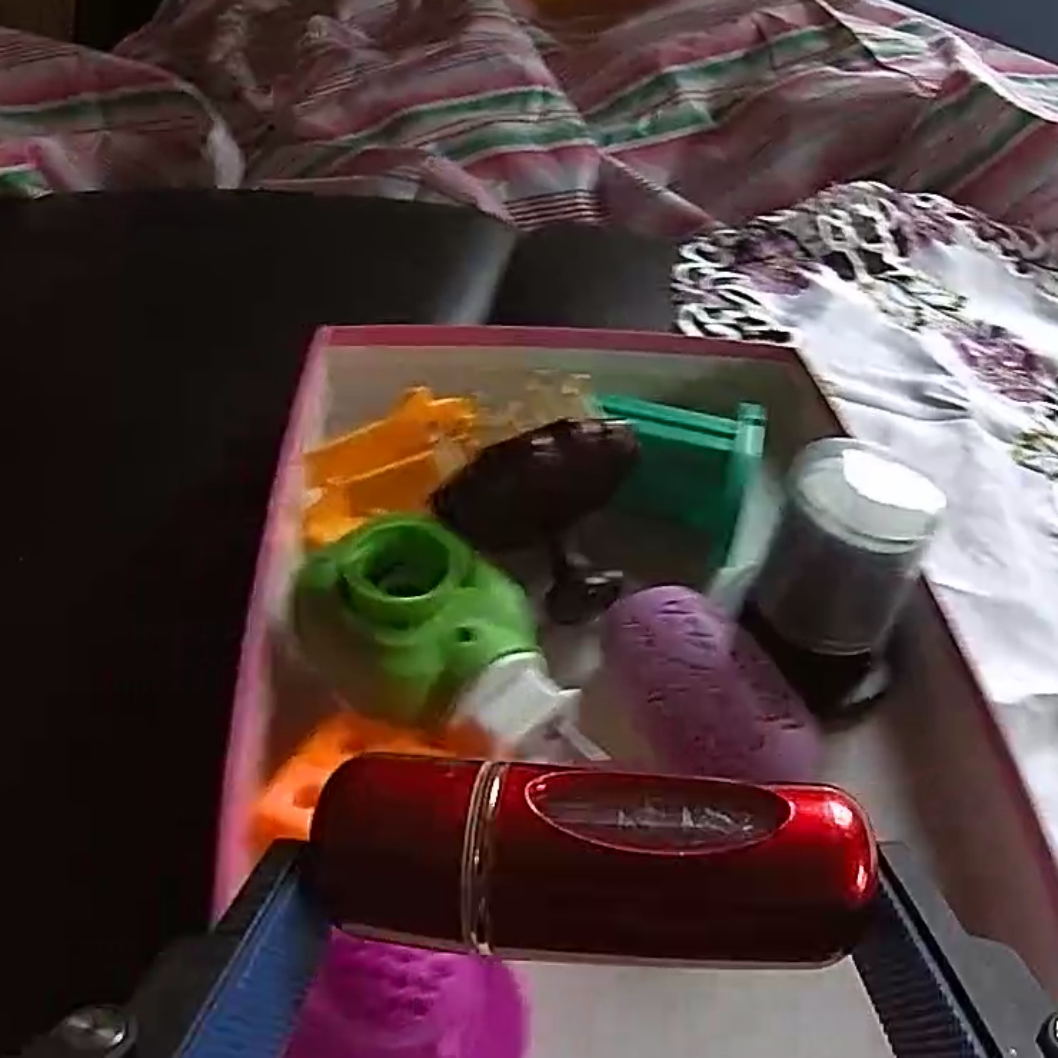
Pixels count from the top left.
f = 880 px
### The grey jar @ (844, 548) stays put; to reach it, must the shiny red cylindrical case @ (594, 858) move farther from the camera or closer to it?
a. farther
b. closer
a

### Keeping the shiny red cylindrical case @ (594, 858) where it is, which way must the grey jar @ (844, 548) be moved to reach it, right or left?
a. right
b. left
b

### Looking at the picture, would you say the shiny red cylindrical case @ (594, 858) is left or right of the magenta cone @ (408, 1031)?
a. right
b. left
a

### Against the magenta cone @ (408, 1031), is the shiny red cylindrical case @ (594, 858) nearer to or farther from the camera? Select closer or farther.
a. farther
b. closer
b

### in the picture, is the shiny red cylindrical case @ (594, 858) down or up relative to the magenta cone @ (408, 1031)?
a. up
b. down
a

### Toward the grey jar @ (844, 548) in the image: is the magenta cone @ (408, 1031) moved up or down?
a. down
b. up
b

